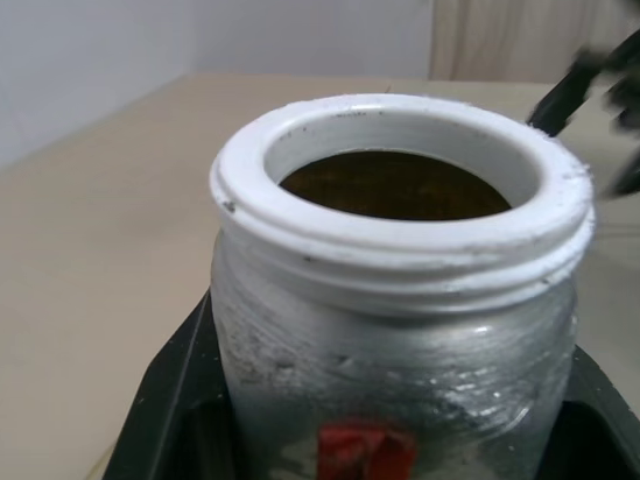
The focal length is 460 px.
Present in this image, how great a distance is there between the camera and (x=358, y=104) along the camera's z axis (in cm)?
6.4

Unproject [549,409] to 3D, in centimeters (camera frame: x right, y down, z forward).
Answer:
(3.0, 2.2, 5.9)

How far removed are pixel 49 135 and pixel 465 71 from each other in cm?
78.3

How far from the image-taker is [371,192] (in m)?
0.07

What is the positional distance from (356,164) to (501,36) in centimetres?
99.3

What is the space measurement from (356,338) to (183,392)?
0.082 ft

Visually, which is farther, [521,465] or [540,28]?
[540,28]

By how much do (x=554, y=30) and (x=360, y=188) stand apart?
1003mm

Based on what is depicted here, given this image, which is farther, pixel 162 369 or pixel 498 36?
pixel 498 36

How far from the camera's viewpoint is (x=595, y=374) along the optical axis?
6.6 cm

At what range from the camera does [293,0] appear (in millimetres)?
864

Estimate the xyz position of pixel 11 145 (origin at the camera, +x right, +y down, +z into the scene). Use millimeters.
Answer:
(-352, -108, 511)

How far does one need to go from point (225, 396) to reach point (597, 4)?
41.10 inches

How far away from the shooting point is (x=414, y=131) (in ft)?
0.21

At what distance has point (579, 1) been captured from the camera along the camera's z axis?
0.85 metres

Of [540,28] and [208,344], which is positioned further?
[540,28]

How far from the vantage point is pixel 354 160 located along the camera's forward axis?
2.66 inches

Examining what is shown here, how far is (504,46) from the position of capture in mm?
916

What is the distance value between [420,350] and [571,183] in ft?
0.09

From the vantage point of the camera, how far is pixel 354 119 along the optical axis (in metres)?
0.06

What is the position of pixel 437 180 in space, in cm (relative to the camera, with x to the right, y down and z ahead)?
(1.7, -0.9, 6.8)
